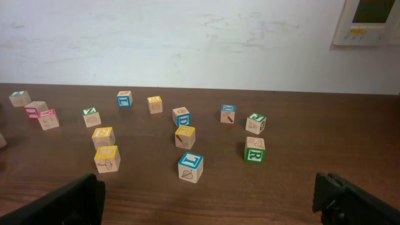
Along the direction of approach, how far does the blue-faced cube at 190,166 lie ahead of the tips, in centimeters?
16.6 centimeters
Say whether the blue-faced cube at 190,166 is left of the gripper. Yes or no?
Yes
